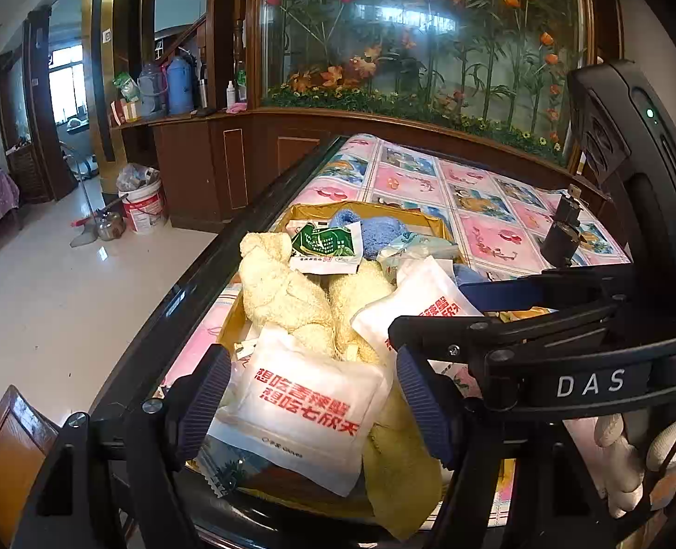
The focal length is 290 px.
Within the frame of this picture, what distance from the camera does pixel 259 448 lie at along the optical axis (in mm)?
113

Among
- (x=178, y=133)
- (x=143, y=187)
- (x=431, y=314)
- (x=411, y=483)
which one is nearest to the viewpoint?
(x=411, y=483)

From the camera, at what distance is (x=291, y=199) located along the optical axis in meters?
0.41

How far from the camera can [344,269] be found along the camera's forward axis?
0.21 metres

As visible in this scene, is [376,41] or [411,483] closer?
[411,483]

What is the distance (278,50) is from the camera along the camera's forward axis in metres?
1.13

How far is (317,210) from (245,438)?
10.60 inches

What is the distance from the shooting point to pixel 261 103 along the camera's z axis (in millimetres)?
1295

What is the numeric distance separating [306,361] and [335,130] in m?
1.39

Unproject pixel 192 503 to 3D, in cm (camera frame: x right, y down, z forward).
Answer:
(-8.1, 13.5, 11.1)

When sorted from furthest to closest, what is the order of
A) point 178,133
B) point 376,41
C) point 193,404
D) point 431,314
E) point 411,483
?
point 178,133 → point 376,41 → point 431,314 → point 411,483 → point 193,404

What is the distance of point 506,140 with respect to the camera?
47.24 inches

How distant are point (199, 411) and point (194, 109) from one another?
5.606ft

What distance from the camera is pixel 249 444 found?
0.374 feet

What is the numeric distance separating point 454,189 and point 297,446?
0.55 metres

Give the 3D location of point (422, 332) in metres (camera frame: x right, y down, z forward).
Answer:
(0.034, 0.023, 0.111)

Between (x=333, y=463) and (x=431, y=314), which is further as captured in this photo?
(x=431, y=314)

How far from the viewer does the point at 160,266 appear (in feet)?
4.52

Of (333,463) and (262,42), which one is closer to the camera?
(333,463)

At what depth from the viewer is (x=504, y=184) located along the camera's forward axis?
24.37 inches

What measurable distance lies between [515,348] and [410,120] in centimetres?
144.4

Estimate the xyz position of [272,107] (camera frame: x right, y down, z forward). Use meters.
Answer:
(-0.327, -0.872, 1.285)

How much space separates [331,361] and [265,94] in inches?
61.45
